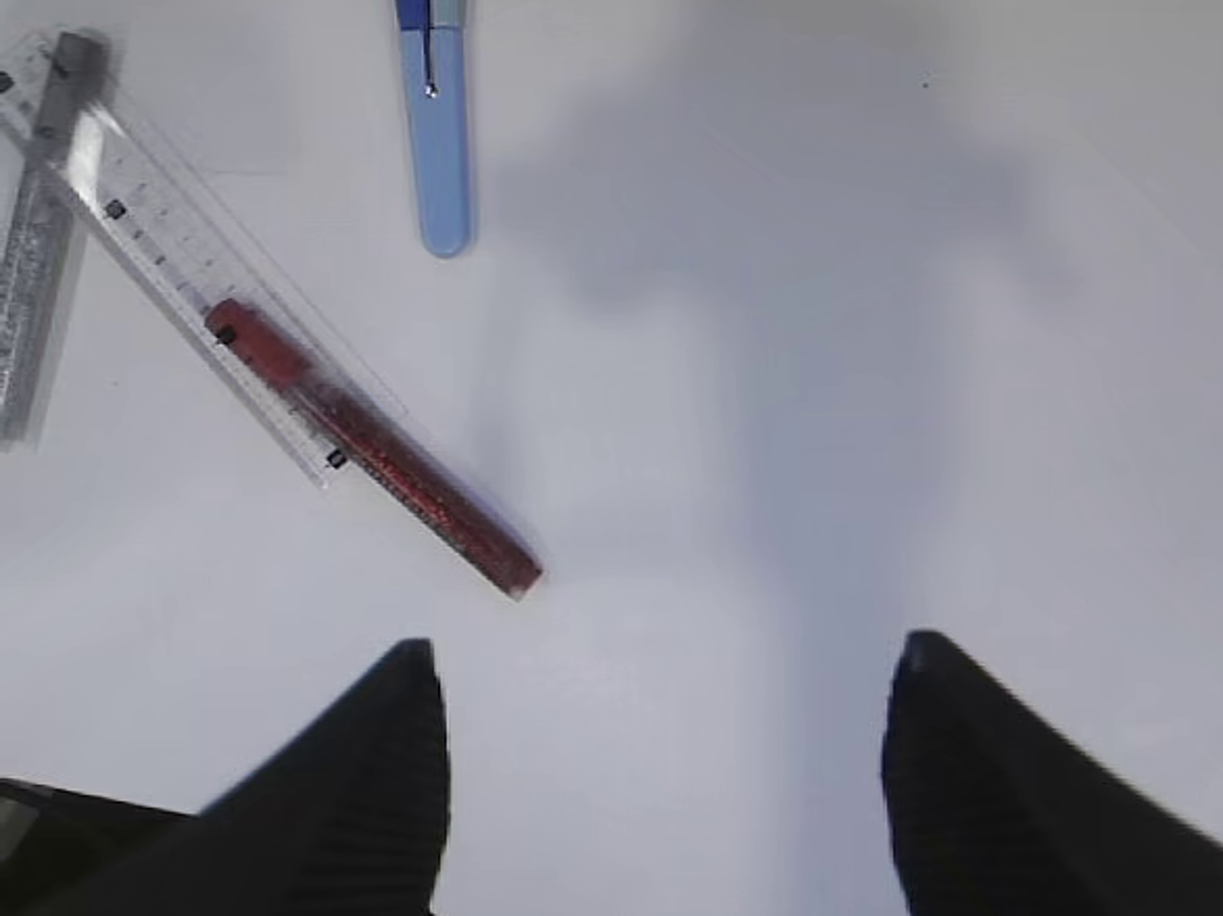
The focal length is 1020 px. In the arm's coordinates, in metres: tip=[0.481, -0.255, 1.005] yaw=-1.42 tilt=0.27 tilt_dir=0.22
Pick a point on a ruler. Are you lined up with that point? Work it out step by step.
Ruler: at (170, 238)
Where the gripper would land: (662, 422)
Gap right in the picture ≈ -0.154 m
Gap up in the picture ≈ 0.059 m
Picture right, in the arm's axes = (cos(yaw), sin(yaw)) = (cos(-1.42), sin(-1.42)) = (0.150, -0.989)
Picture up, in the arm's axes = (-sin(yaw), cos(yaw)) = (0.989, 0.150)
Move = gap right × picture right + gap up × picture up = -0.154 × (0.150, -0.989) + 0.059 × (0.989, 0.150) = (0.035, 0.161) m
Target = tip + move = (0.481, -0.255) + (0.035, 0.161) = (0.516, -0.094) m
Length of the move = √(0.035² + 0.161²) = 0.165 m
Lined up (within 0.02 m)? 0.165 ≥ 0.02, so no
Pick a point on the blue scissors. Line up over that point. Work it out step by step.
Blue scissors: at (435, 113)
Where the gripper would land: (662, 422)
Gap right in the picture ≈ -0.070 m
Gap up in the picture ≈ 0.097 m
Picture right, in the arm's axes = (cos(yaw), sin(yaw)) = (cos(-1.42), sin(-1.42)) = (0.150, -0.989)
Picture up, in the arm's axes = (-sin(yaw), cos(yaw)) = (0.989, 0.150)
Move = gap right × picture right + gap up × picture up = -0.070 × (0.150, -0.989) + 0.097 × (0.989, 0.150) = (0.085, 0.084) m
Target = tip + move = (0.481, -0.255) + (0.085, 0.084) = (0.566, -0.171) m
Length of the move = √(0.085² + 0.084²) = 0.120 m
Lined up before moving (within 0.02 m)? 0.120 ≥ 0.02, so no
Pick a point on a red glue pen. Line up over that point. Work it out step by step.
Red glue pen: at (378, 449)
Where the gripper would land: (662, 422)
Gap right in the picture ≈ -0.089 m
Gap up in the picture ≈ -0.007 m
Picture right, in the arm's axes = (cos(yaw), sin(yaw)) = (cos(-1.42), sin(-1.42)) = (0.150, -0.989)
Picture up, in the arm's axes = (-sin(yaw), cos(yaw)) = (0.989, 0.150)
Move = gap right × picture right + gap up × picture up = -0.089 × (0.150, -0.989) + (-0.007) × (0.989, 0.150) = (-0.020, 0.087) m
Target = tip + move = (0.481, -0.255) + (-0.020, 0.087) = (0.461, -0.168) m
Length of the move = √((-0.020)² + 0.087²) = 0.089 m
Lined up before moving (within 0.02 m)? 0.089 ≥ 0.02, so no
